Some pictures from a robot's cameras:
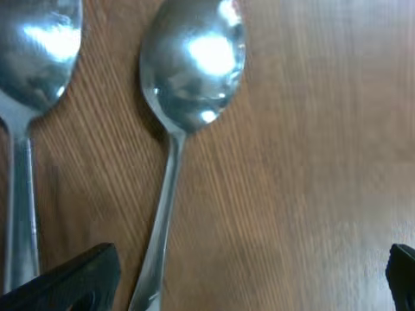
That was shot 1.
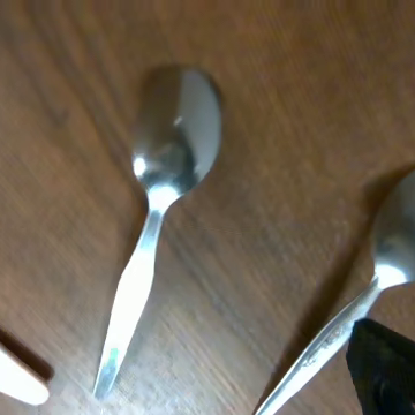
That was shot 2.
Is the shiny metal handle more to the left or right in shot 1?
left
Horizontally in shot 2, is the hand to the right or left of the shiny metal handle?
right
